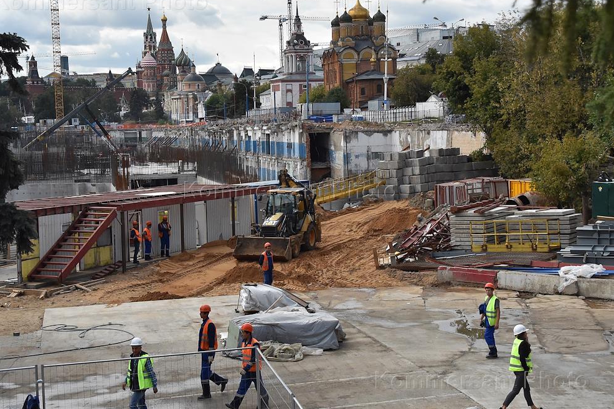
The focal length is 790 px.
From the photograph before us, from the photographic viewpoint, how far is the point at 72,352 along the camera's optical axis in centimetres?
1595

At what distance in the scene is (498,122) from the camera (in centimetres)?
3778

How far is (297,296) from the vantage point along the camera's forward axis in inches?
810

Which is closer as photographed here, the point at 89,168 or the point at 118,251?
the point at 118,251

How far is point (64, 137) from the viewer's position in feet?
247

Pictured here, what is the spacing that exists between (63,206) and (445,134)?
2528 centimetres

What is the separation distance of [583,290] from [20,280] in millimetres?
15987

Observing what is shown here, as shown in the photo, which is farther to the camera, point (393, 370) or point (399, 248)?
point (399, 248)

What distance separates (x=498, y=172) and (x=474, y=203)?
12.6 m

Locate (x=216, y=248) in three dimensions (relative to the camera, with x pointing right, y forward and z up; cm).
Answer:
(-349, 3019, -170)

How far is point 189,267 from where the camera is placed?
26718 millimetres

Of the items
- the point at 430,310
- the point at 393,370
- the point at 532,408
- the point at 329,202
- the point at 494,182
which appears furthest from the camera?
the point at 329,202

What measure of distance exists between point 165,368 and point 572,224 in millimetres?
15154

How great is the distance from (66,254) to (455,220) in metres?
12.4

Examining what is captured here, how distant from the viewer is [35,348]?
1634 cm

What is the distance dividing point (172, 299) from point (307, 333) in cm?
672

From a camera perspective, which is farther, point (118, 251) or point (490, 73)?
point (490, 73)

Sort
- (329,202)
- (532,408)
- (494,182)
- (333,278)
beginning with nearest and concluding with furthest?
(532,408), (333,278), (494,182), (329,202)

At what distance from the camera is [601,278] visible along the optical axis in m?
20.7

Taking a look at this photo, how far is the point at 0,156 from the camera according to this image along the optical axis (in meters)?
13.0

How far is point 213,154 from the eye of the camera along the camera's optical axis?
65.6 m

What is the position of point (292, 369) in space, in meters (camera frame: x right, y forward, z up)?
(-0.27, 14.44, -3.02)

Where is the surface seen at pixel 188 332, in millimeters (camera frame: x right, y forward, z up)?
(-2633, 17520, -2847)
